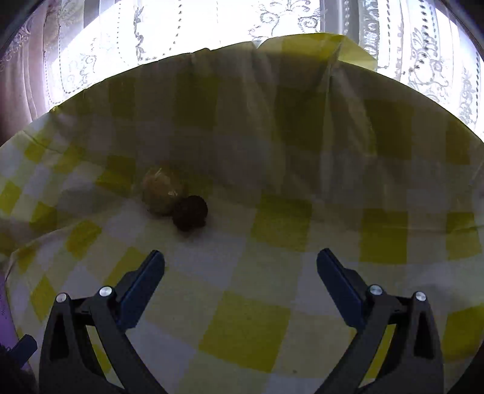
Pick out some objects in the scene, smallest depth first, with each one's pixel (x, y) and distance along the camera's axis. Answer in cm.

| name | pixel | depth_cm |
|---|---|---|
| dark brown ball | [191, 212] | 17.9 |
| yellow onion | [162, 189] | 19.5 |

